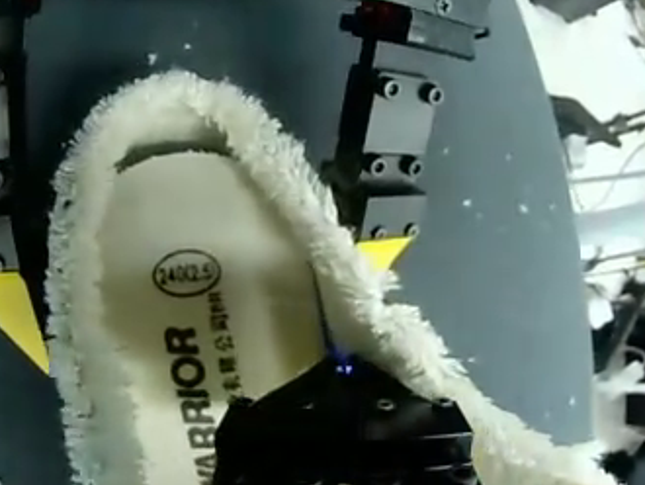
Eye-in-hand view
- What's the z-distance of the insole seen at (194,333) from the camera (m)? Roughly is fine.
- 0.10 m from the camera.
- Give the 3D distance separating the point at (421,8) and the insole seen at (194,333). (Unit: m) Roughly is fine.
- Somewhere around 0.09 m.
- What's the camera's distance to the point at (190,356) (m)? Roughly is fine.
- That's 0.10 m.
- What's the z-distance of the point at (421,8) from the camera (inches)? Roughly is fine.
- 3 in or so.
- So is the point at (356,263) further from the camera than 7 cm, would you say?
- yes
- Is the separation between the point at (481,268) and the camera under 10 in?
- yes
